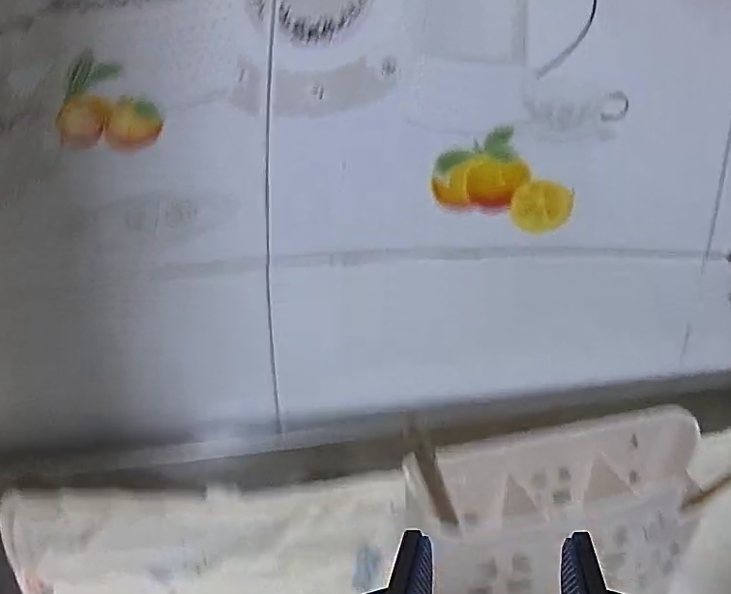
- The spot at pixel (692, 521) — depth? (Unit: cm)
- 31.1 cm
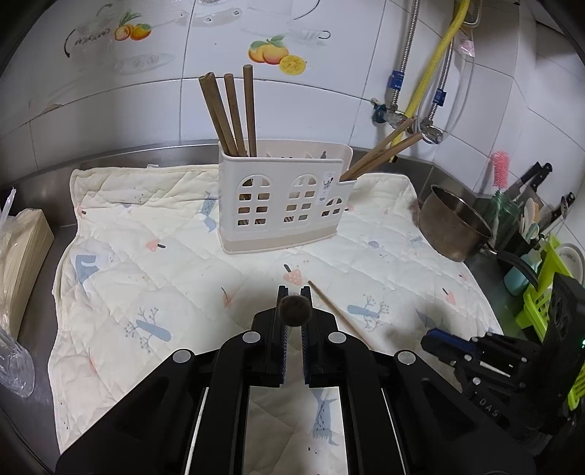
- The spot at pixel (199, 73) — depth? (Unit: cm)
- 25.5 cm
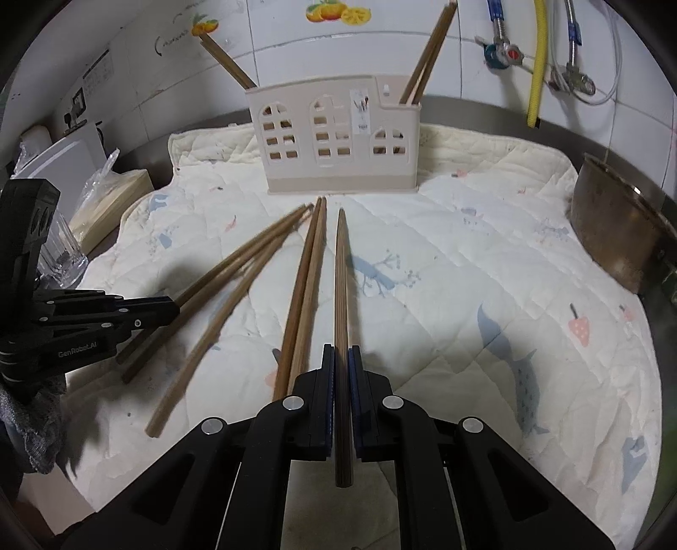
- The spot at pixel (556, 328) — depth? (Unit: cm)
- 13.7 cm
